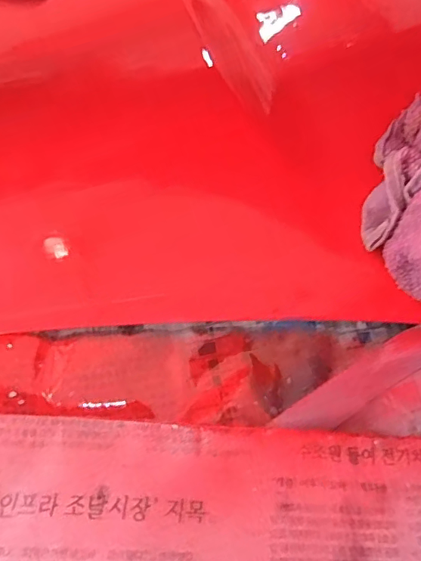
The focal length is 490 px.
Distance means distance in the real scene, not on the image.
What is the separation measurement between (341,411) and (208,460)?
0.231 ft

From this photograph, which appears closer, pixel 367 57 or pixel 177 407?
pixel 177 407

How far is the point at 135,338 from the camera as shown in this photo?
0.275 meters

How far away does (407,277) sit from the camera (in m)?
0.249

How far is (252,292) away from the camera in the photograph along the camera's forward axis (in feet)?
0.893

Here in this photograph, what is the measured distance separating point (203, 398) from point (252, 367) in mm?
30

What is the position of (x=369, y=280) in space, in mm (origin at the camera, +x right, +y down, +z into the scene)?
(90, 0, 266)

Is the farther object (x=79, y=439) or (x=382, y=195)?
(x=382, y=195)

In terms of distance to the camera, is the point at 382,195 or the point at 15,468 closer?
the point at 15,468

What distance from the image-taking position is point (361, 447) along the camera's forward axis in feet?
0.751

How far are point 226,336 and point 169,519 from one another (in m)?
0.094

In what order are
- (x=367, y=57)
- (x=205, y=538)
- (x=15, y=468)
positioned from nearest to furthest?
(x=205, y=538), (x=15, y=468), (x=367, y=57)

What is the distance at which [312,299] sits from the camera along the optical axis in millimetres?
265

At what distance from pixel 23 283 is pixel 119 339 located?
0.203ft

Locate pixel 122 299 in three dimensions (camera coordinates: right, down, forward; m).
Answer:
(-0.046, 0.010, 0.277)

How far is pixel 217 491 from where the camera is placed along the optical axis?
0.719ft

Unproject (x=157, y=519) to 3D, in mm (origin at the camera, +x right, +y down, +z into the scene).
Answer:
(-21, 100, 213)

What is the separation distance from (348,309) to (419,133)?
11.0cm

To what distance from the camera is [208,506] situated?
0.216m

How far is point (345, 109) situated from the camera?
30.7cm

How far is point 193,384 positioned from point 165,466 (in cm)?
4.8

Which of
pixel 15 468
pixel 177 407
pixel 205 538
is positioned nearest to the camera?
pixel 205 538

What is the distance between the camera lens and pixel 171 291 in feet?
0.902
